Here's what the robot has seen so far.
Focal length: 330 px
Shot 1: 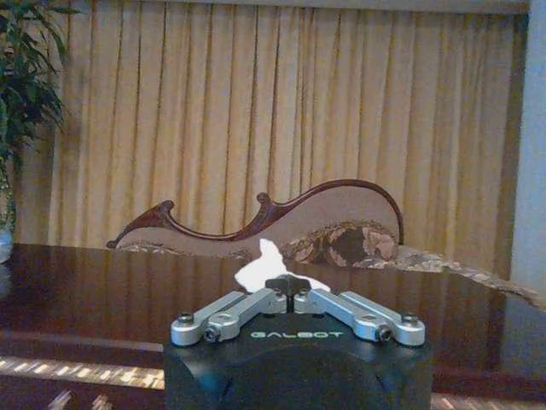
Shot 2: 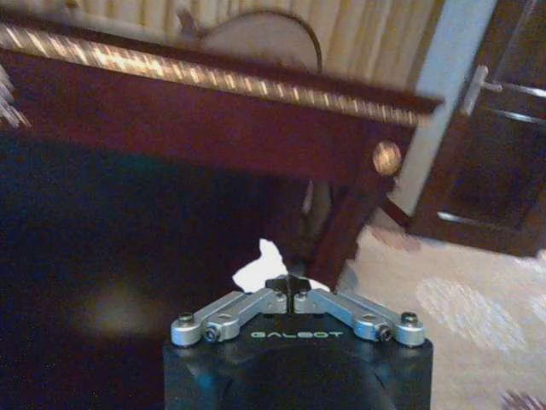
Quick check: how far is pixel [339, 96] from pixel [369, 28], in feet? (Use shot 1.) 1.8 feet
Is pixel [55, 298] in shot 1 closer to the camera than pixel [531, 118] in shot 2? yes
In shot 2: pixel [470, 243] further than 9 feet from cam no
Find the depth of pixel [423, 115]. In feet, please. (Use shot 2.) 1.7 feet
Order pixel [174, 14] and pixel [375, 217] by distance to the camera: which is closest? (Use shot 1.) pixel [375, 217]
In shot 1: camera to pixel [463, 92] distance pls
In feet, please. 7.9 feet
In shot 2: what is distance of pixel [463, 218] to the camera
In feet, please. 6.3 feet
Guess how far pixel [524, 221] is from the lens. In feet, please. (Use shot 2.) 6.3 feet
